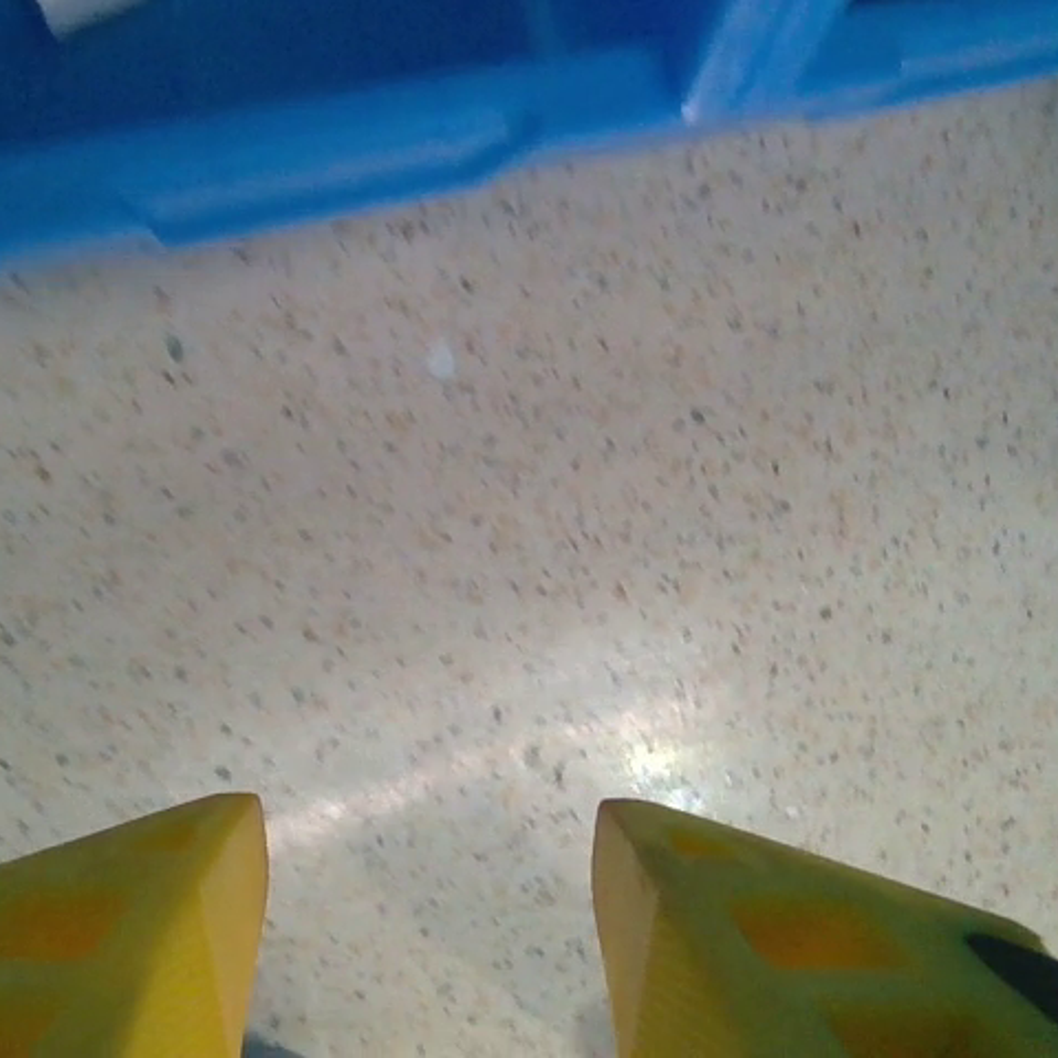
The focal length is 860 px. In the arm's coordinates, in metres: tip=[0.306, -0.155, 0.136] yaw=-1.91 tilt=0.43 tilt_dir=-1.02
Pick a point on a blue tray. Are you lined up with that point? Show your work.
Blue tray: pixel (159, 87)
Spot straight below the gripper: (291, 595)
Offset right in the image ≈ -0.027 m
Offset up in the image ≈ 0.116 m
Image right, in the arm's axes = (cos(yaw), sin(yaw)) = (cos(-1.91), sin(-1.91)) = (-0.333, -0.943)
Image up, in the arm's axes = (-sin(yaw), cos(yaw)) = (0.943, -0.333)
Move = offset right * image right + offset up * image up = -0.027 * (-0.333, -0.943) + 0.116 * (0.943, -0.333) = (0.118, -0.013) m
Target = tip + move = (0.306, -0.155) + (0.118, -0.013) = (0.424, -0.168) m
Length of the move = sqrt(0.118^2 + (-0.013)^2) = 0.119 m
Lined up (within 0.02 m)? 0.119 >= 0.02, so no
